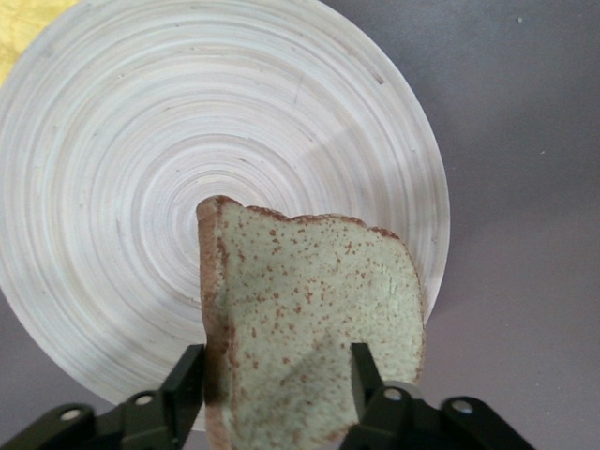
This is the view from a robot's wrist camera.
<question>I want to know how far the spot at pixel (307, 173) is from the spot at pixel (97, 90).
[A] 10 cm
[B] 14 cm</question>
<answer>B</answer>
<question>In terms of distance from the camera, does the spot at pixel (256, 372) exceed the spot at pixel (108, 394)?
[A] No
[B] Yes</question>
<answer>A</answer>
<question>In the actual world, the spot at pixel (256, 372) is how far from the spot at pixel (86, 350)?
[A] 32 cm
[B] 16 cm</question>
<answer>B</answer>
